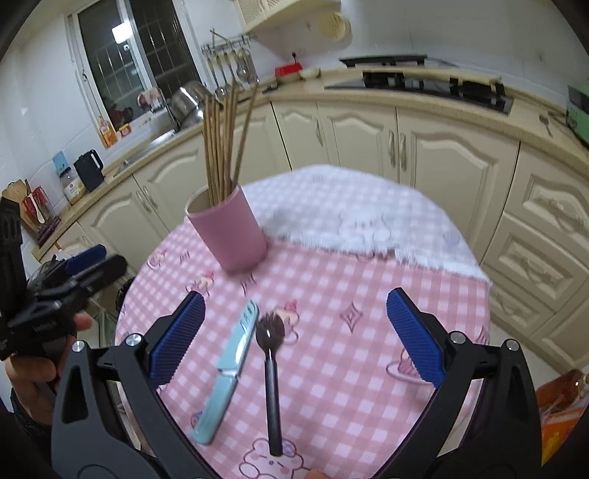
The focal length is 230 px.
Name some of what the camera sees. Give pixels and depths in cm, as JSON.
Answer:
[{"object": "cup", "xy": [230, 230], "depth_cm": 27.7}, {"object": "stove", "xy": [423, 87], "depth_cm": 57.6}]

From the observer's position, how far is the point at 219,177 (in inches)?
11.86

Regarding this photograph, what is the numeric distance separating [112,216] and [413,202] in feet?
4.266

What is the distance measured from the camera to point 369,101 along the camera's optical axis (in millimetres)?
666

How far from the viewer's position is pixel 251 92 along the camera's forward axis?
1.527m

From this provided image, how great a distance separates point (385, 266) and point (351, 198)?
0.150 m

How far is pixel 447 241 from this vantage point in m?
0.254

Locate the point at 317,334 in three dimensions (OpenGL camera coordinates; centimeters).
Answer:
(2.3, -11.3, -22.2)

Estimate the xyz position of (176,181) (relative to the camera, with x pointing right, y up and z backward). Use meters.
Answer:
(-0.635, 0.241, -1.072)

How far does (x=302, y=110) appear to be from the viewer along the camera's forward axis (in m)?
0.997

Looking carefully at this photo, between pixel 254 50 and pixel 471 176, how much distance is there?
178.4cm

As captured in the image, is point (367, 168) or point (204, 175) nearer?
point (367, 168)

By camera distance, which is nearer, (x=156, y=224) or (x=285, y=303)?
(x=285, y=303)

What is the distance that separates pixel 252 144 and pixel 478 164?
1128 millimetres

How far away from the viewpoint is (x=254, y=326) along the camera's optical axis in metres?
0.244

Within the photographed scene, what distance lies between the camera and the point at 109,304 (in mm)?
934

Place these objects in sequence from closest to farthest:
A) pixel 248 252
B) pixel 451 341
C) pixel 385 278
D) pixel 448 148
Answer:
1. pixel 451 341
2. pixel 385 278
3. pixel 248 252
4. pixel 448 148

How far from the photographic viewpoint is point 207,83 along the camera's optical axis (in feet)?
4.520
